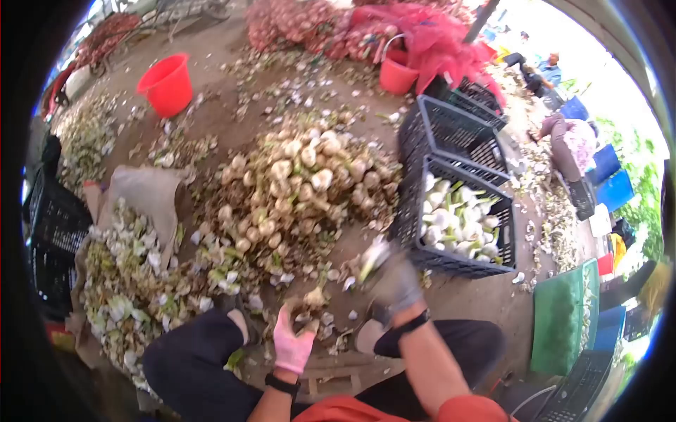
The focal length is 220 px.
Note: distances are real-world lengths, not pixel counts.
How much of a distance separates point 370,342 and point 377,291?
29.7 cm

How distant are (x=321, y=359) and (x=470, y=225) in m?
0.655

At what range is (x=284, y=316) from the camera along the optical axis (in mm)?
341

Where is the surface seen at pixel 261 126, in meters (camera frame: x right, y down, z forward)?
(-0.387, -0.356, 0.837)

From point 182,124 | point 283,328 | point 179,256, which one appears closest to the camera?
point 283,328

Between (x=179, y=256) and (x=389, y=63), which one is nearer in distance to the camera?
(x=179, y=256)

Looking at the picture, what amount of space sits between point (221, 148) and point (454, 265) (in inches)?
39.10

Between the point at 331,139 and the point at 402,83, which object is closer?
the point at 331,139

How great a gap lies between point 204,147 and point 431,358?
1.008 m

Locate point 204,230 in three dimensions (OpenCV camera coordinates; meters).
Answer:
(-0.484, 0.074, 0.599)

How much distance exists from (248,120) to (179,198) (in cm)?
45.6

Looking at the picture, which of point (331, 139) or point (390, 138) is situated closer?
point (331, 139)

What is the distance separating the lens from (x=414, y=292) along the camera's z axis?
375 millimetres

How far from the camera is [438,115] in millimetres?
885

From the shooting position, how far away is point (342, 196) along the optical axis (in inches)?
29.41

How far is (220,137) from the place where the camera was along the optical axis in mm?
771

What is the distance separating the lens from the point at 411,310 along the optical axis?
0.367 metres

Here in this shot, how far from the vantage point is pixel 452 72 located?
2.738 ft

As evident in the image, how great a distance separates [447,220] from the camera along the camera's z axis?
1.969 feet

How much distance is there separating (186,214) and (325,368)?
2.361 ft

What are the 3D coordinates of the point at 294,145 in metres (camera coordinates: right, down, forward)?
(-0.165, -0.185, 0.609)

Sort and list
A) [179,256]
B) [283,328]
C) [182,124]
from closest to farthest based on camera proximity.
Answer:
1. [283,328]
2. [179,256]
3. [182,124]

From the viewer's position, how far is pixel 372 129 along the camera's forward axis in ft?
3.092
